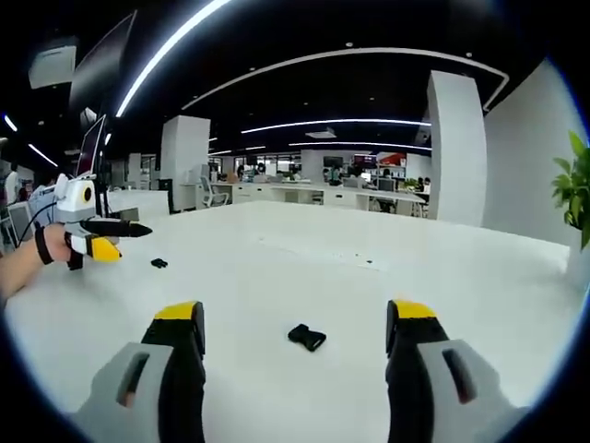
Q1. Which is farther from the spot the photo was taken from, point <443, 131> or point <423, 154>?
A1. Point <423, 154>

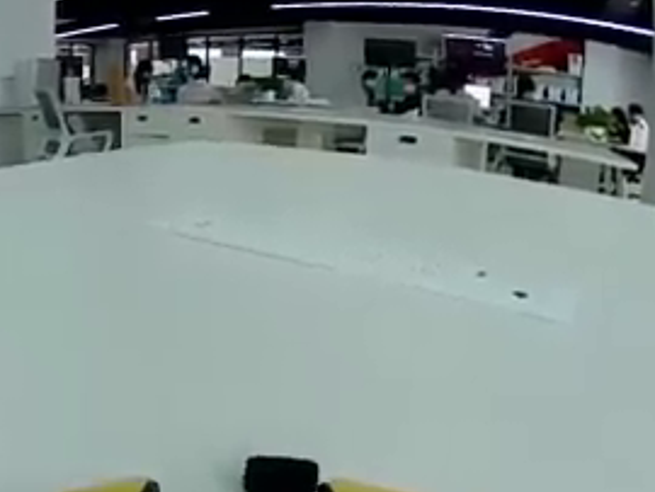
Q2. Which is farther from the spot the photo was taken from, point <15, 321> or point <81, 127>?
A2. Point <81, 127>

